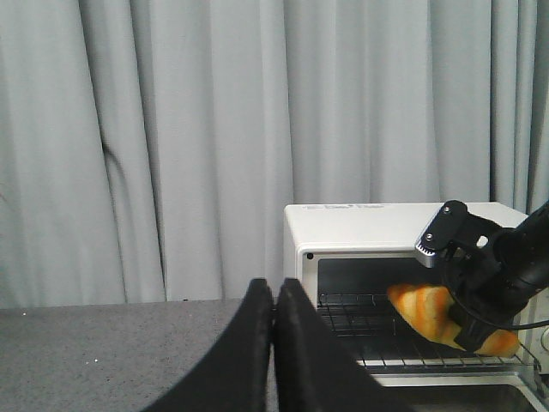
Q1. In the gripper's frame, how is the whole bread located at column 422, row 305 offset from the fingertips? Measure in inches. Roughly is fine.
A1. In gripper coordinates, the offset from the fingertips to the whole bread located at column 422, row 305 is 7 inches to the right, 9 inches down and 13 inches forward.

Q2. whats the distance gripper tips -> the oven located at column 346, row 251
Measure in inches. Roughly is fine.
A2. Right now, the oven located at column 346, row 251 is 15 inches from the gripper tips.

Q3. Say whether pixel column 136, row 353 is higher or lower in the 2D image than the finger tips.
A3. Pixel column 136, row 353 is lower in the 2D image.

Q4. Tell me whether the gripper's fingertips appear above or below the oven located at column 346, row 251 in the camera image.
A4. In the camera image, the gripper's fingertips are below the oven located at column 346, row 251.

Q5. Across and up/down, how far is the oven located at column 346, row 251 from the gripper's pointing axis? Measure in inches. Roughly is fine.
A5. To center the oven located at column 346, row 251 on the tool axis, the gripper moves 3 inches to the right and 7 inches down.

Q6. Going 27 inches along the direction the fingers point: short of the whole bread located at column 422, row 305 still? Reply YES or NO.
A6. NO.

